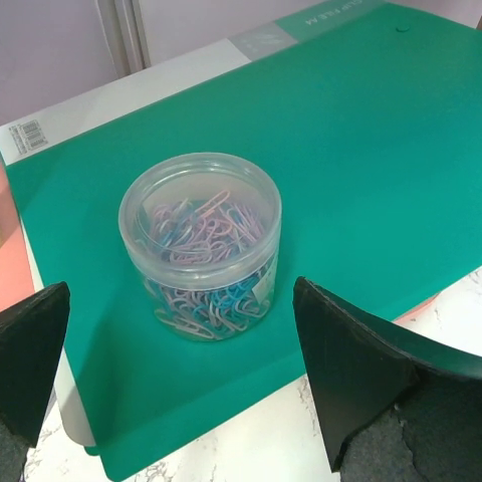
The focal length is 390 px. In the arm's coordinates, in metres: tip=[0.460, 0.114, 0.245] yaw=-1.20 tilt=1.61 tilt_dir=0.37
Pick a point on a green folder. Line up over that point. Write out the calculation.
Green folder: at (370, 119)
Spot straight below the gripper: (180, 291)
Error right in the picture ≈ 0.110 m
Error up in the picture ≈ 0.120 m
Picture right, in the arm's axes = (cos(yaw), sin(yaw)) = (cos(-1.20), sin(-1.20)) = (0.362, -0.932)
Picture up, in the arm's axes = (-sin(yaw), cos(yaw)) = (0.932, 0.362)
Move = error right * picture right + error up * picture up = 0.110 * (0.362, -0.932) + 0.120 * (0.932, 0.362) = (0.152, -0.059) m
Goal = tip + move = (0.460, 0.114) + (0.152, -0.059) = (0.612, 0.055) m
Length of the move = sqrt(0.152^2 + (-0.059)^2) = 0.163 m
Lined up already (within 0.02 m)? 0.163 >= 0.02, so no
